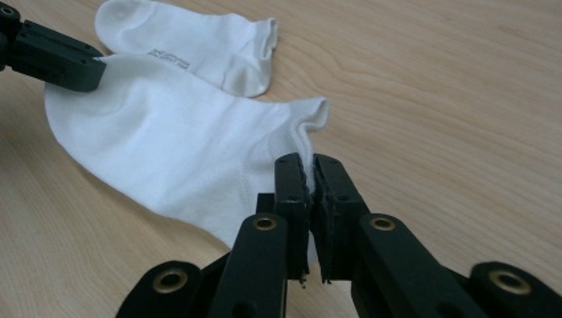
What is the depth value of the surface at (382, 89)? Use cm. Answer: Seen from the camera, the surface at (382, 89) lies at a depth of 20.0cm.
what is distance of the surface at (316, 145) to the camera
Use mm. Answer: Looking through the camera, the surface at (316, 145) is about 181mm away.
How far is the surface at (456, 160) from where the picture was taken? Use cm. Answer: From the lens, the surface at (456, 160) is about 16.6cm away.
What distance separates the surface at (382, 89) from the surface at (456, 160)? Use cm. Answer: As the crow flies, the surface at (382, 89) to the surface at (456, 160) is 6.7cm.
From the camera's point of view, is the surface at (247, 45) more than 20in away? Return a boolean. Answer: false
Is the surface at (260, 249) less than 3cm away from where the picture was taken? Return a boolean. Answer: false
